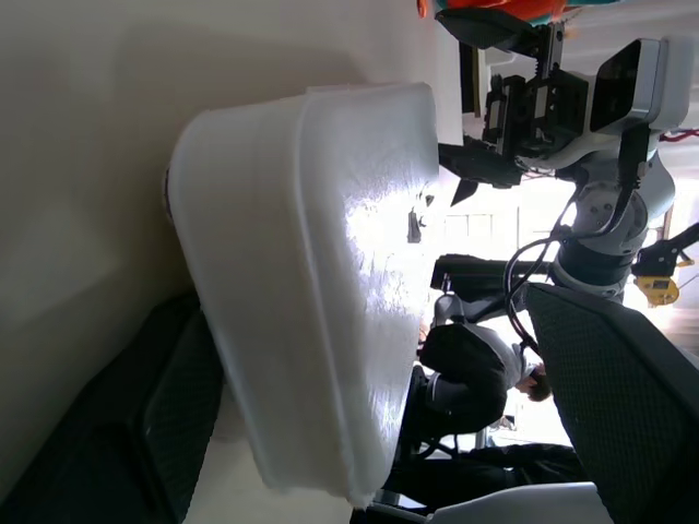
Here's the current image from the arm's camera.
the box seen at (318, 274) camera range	6.4 cm.
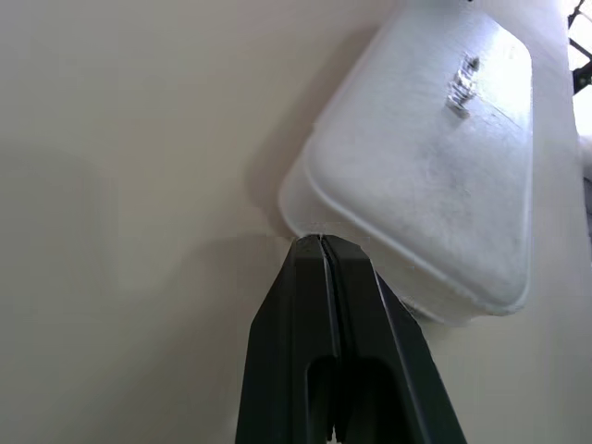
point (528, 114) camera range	16.0 cm.
